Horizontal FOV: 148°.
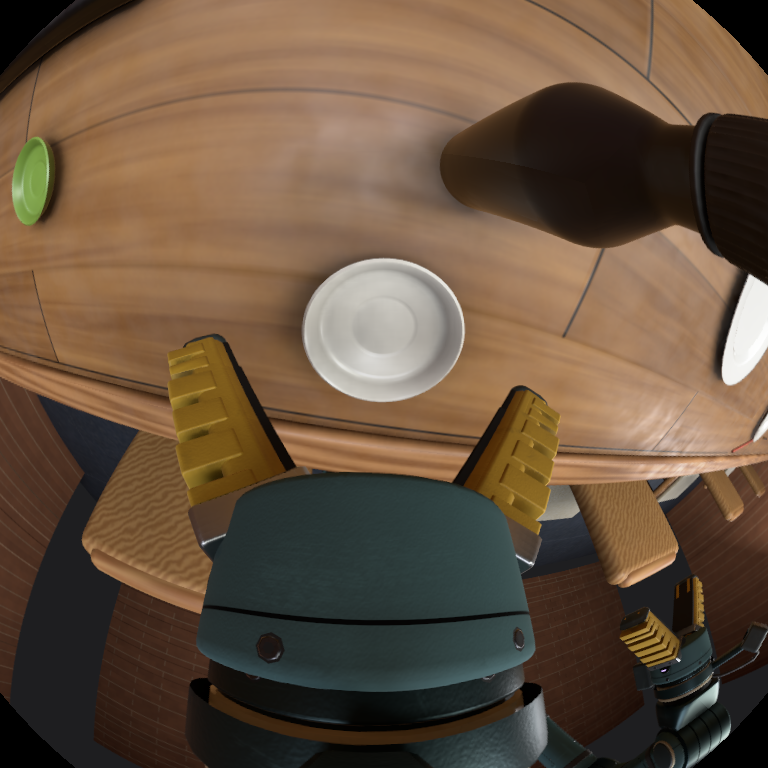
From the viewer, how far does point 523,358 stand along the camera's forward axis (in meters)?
0.237

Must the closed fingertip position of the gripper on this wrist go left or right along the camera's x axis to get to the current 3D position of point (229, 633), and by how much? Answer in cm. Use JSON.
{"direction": "left", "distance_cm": 1.6}

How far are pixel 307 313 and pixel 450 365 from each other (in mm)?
105

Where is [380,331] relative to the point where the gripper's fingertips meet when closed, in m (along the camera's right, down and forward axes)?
(0.003, -0.040, 0.094)

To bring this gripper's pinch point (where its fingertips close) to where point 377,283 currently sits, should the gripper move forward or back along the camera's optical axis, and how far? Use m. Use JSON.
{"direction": "forward", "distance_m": 0.069}

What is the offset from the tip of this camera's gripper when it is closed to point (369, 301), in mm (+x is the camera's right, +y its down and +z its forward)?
(-4, -59, 80)

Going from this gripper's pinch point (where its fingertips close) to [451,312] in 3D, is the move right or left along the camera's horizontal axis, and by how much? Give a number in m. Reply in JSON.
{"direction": "right", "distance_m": 0.050}

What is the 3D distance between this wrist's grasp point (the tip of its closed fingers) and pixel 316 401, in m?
0.154

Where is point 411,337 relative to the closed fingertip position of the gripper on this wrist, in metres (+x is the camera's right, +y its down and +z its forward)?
(0.026, -0.037, 0.098)

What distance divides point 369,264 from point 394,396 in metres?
0.103

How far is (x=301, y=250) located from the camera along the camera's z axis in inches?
7.11

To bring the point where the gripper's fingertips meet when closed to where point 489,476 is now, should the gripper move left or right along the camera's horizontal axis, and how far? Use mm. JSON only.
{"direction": "right", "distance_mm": 33}

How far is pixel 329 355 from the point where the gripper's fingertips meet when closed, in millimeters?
107

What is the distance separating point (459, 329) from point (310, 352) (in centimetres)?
10.3

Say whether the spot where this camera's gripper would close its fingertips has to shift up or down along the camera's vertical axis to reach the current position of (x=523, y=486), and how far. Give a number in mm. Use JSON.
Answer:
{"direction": "down", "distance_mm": 25}

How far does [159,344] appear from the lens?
0.218 m

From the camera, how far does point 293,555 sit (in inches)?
1.36

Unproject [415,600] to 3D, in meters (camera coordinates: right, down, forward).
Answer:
(0.004, 0.027, 0.030)

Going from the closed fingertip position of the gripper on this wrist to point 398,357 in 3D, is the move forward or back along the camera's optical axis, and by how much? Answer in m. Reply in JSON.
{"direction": "forward", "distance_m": 0.106}

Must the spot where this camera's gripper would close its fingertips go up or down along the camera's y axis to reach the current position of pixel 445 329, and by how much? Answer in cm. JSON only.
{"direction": "up", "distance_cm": 4.1}
